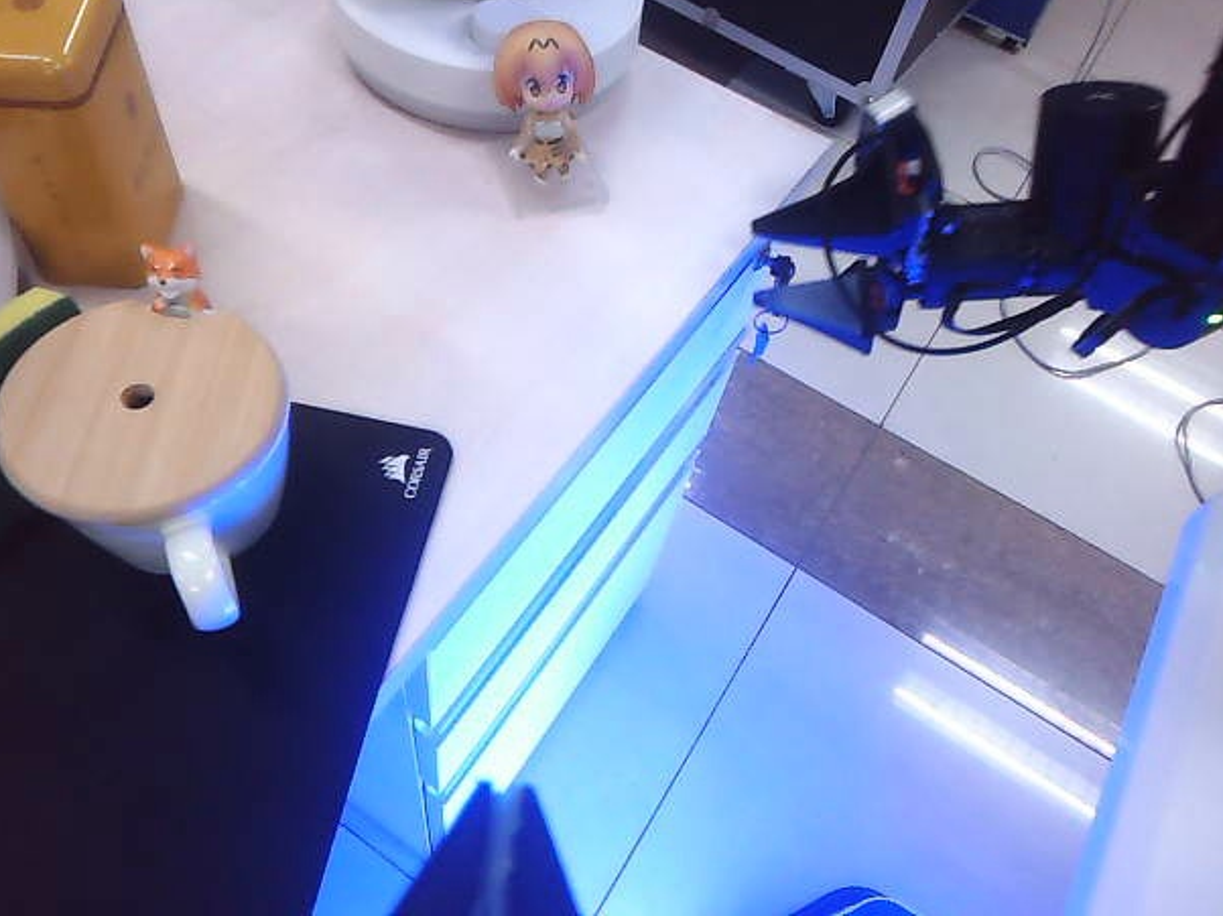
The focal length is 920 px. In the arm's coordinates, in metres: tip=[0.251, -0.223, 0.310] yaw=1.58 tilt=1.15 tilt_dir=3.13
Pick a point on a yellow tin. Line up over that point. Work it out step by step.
Yellow tin: pixel (37, 63)
Going straight down, the gripper lands: below the picture
Gap right in the picture ≈ -0.219 m
Gap up in the picture ≈ 0.320 m
Picture right, in the arm's axes = (cos(yaw), sin(yaw)) = (cos(1.58), sin(1.58)) = (-0.009, 1.000)
Picture up, in the arm's axes = (-sin(yaw), cos(yaw)) = (-1.000, -0.009)
Move = gap right · picture right + gap up · picture up = -0.219 · (-0.009, 1.000) + 0.320 · (-1.000, -0.009) = (-0.318, -0.222) m
New position = tip + move = (0.251, -0.223) + (-0.318, -0.222) = (-0.067, -0.445) m
Length of the move = √((-0.318)² + (-0.222)²) = 0.388 m
Lined up to begin with (within 0.02 m)? 0.388 ≥ 0.02, so no
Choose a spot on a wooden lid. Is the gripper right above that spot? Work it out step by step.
Wooden lid: pixel (133, 409)
Going straight down, the gripper lands: below the picture
Gap right in the picture ≈ -0.161 m
Gap up in the picture ≈ 0.191 m
Picture right, in the arm's axes = (cos(yaw), sin(yaw)) = (cos(1.58), sin(1.58)) = (-0.009, 1.000)
Picture up, in the arm's axes = (-sin(yaw), cos(yaw)) = (-1.000, -0.009)
Move = gap right · picture right + gap up · picture up = -0.161 · (-0.009, 1.000) + 0.191 · (-1.000, -0.009) = (-0.190, -0.163) m
New position = tip + move = (0.251, -0.223) + (-0.190, -0.163) = (0.061, -0.386) m
Length of the move = √((-0.190)² + (-0.163)²) = 0.250 m
Lined up (within 0.02 m)? 0.250 ≥ 0.02, so no
